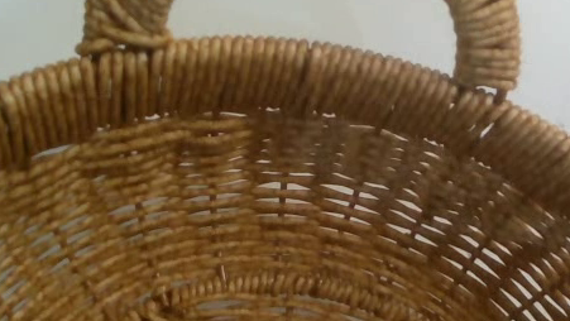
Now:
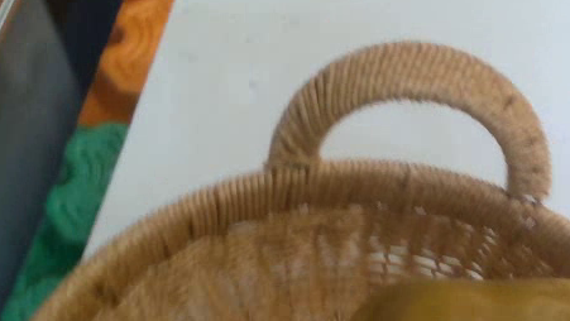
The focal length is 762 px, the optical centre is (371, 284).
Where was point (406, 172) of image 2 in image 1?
[305, 56]
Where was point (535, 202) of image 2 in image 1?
[496, 95]
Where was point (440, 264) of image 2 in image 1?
[360, 194]
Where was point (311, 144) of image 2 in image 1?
[152, 9]
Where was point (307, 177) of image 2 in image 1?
[151, 66]
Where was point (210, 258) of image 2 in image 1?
[11, 206]
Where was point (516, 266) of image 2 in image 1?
[468, 189]
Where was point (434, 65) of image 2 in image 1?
out of view
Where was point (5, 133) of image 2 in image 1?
out of view
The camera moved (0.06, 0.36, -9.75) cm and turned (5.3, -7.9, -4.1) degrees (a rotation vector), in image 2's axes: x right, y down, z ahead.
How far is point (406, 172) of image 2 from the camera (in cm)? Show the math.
Same point in image 1: (305, 56)
Lens distortion: small
Without the rotation = (305, 56) rotated by (-5.3, 7.9, 4.1) degrees = (424, 131)
Parallax in y = 131 - 172 = -41 px
Pixels from centre = 131 - 284 = -153 px
Depth = (focal length * move down - pixels from centre * move ahead) / parallax = (762 * 0.36 - (-153) * (-9.75)) / (-41) = (274.32 - 1491.75) / (-41) = -1217.43 / (-41) = 29.7 cm
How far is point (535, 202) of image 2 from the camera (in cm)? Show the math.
Same point in image 1: (496, 95)
Lens distortion: small
Without the rotation = (496, 95) rotated by (-5.3, 7.9, 4.1) degrees = (615, 177)
Parallax in x = 615 - 535 = 80 px
Pixels from centre = 615 - 371 = 244 px
Depth = (focal length * move right - pixels from centre * move ahead) / parallax = (762 * 0.06 - 244 * (-9.75)) / 80 = (45.72 - (-2379)) / 80 = 2424.72 / 80 = 30.3 cm
